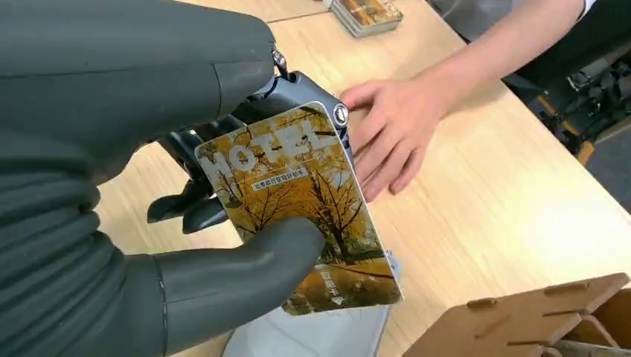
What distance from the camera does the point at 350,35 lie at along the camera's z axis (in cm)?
38.2

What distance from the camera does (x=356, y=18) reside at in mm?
369
